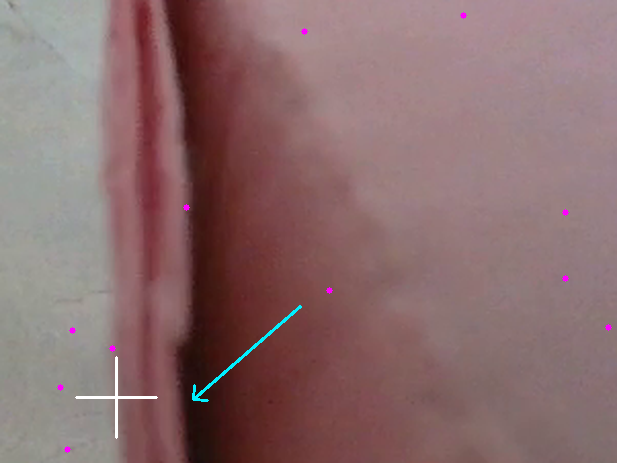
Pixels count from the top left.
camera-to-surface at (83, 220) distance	0.176 m
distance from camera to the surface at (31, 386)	0.160 m
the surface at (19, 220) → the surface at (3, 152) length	0.015 m
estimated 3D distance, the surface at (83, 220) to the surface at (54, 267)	0.013 m
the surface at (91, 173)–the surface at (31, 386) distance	0.050 m
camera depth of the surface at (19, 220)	0.164 m
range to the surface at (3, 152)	0.164 m
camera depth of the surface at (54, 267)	0.169 m
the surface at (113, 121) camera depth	0.187 m
